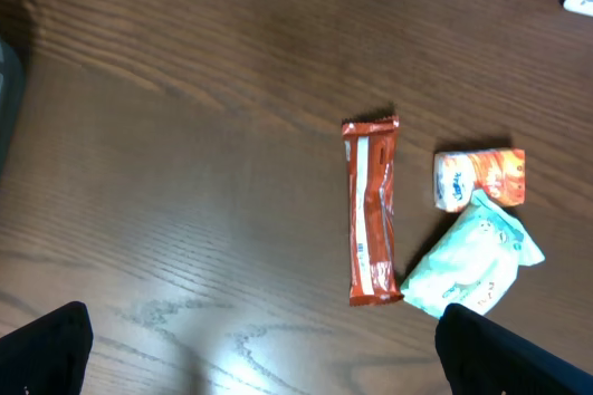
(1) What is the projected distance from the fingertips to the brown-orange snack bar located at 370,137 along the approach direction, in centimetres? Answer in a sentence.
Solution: Counting only the direction the gripper points, the brown-orange snack bar located at 370,137 is ahead of the jaw tips by 26.1cm.
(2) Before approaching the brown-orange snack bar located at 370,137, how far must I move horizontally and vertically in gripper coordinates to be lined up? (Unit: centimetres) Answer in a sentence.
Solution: The sideways and vertical offset from the gripper's axis to the brown-orange snack bar located at 370,137 is 10.2cm to the right and 3.0cm down.
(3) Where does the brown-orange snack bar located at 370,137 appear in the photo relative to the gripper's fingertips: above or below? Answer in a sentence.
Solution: The brown-orange snack bar located at 370,137 appears above the gripper's fingertips in the photo.
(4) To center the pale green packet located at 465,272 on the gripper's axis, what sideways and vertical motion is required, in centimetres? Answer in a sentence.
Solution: To center the pale green packet located at 465,272 on the tool axis, the gripper moves 18.2cm to the right and 13.4cm down.
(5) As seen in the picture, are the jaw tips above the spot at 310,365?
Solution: Yes.
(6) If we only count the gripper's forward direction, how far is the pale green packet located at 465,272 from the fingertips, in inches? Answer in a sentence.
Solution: The gripper's remaining advance to be level with the pale green packet located at 465,272 is 7.5in.
